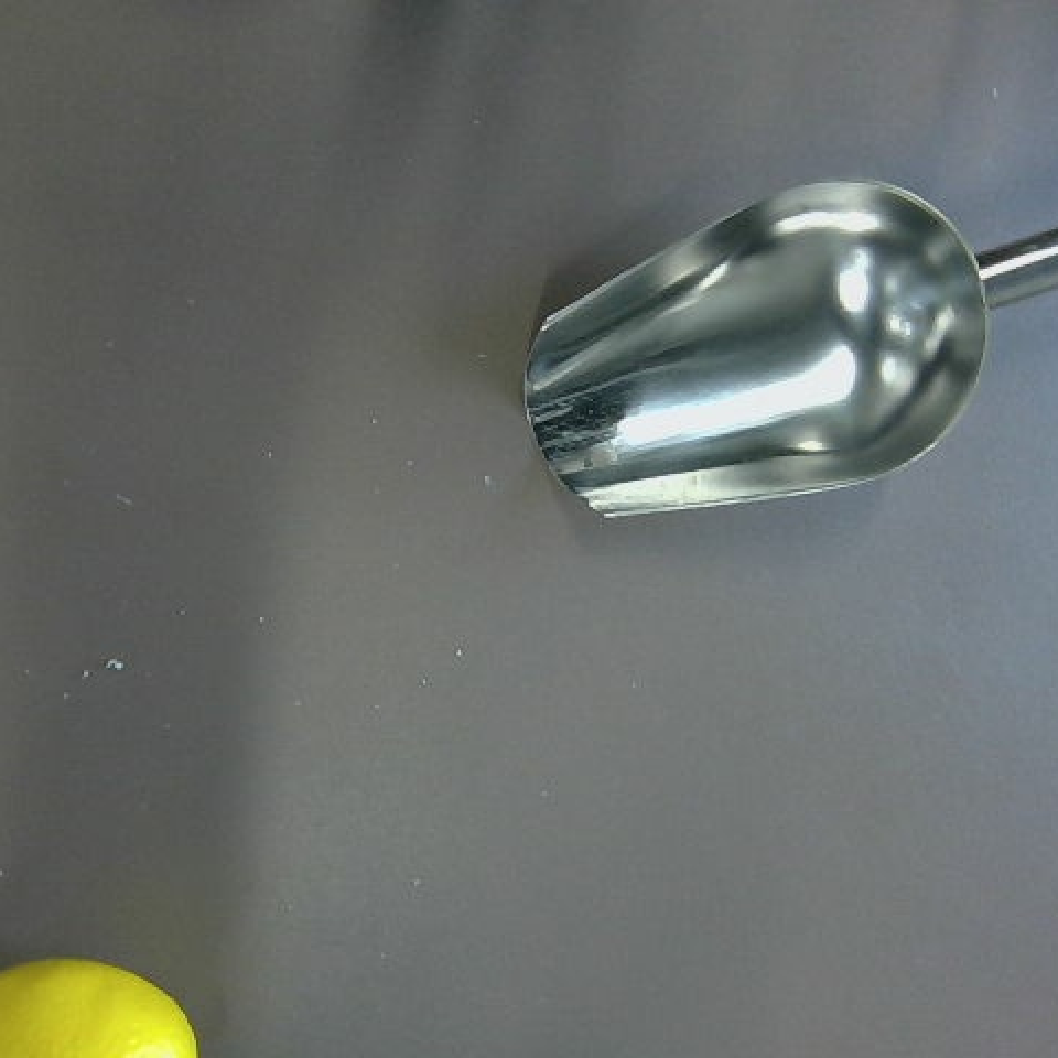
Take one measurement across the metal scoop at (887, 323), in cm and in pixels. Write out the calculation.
Real size: about 8.9 cm
Edges: (826, 184), (938, 436)
Apparent size = sqrt((938 - 826)^2 + (436 - 184)^2) = 276 px
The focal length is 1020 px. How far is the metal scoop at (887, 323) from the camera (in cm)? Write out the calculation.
Depth = focal length * real size / apparent size = 1020 * 8.9 / 276 = 32.9 cm
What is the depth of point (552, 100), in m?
0.345
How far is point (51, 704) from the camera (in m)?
0.352
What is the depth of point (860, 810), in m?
0.386
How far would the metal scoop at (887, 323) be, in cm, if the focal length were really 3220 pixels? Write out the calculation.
Depth = focal length * real size / apparent size = 3220 * 8.9 / 276 = 103.8 cm
